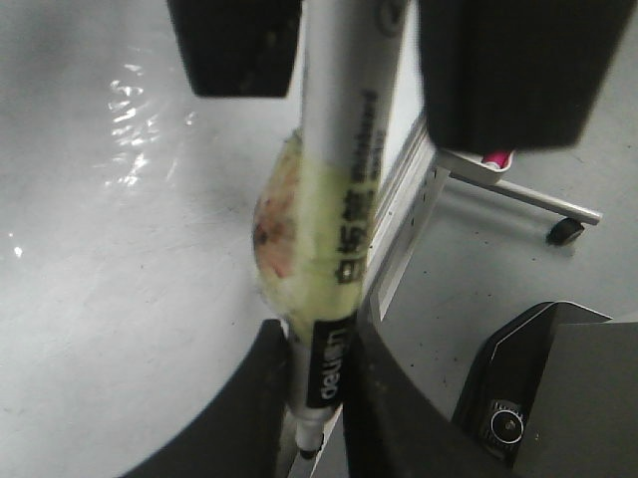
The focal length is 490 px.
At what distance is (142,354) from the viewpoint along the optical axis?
0.168m

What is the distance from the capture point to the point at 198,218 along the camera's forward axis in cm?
18.0

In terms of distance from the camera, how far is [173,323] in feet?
0.572

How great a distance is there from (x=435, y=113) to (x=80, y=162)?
0.123m

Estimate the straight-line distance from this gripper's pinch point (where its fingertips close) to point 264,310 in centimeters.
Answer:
8.0

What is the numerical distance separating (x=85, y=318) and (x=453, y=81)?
0.457ft

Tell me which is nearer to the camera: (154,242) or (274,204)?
(274,204)

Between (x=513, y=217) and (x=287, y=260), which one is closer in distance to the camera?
(x=287, y=260)

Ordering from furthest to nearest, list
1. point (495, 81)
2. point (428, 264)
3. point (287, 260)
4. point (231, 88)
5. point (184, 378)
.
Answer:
1. point (428, 264)
2. point (184, 378)
3. point (231, 88)
4. point (287, 260)
5. point (495, 81)

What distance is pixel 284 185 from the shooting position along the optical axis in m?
0.099

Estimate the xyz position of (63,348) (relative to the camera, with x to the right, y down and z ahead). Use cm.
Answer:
(-8.0, 4.0, 15.4)

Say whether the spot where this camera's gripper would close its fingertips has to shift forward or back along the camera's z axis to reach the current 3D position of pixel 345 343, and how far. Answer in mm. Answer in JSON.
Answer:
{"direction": "back", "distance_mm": 21}

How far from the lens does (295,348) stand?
0.097 metres

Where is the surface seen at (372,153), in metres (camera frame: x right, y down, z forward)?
(0.008, -0.010, 0.072)

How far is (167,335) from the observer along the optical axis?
173 mm

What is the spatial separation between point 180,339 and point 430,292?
91.4 cm

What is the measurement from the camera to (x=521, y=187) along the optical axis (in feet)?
3.538

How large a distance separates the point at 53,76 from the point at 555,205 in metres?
1.083

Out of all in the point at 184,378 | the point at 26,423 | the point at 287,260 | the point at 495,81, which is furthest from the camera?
the point at 184,378

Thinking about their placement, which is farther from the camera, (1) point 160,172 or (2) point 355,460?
(1) point 160,172

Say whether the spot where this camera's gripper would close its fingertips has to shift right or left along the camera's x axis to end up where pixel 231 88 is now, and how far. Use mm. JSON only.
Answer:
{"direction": "left", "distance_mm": 21}

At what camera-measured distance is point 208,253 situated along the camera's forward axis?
182 millimetres

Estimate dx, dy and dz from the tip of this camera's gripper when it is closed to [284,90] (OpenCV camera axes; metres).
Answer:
(-0.009, -0.067, 0.014)

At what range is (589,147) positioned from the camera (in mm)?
1158

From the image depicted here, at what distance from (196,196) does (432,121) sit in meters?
0.117

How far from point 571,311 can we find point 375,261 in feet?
2.700

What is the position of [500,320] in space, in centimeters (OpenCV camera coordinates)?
(38.7, 21.6, 105.6)
